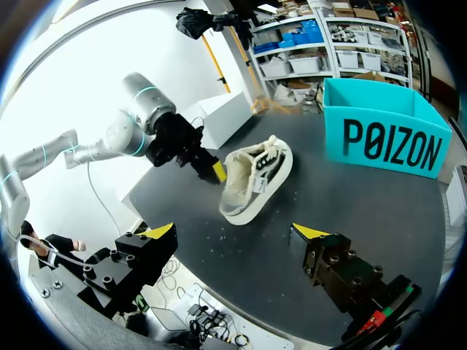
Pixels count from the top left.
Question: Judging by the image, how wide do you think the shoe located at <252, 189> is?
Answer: 13.7 cm

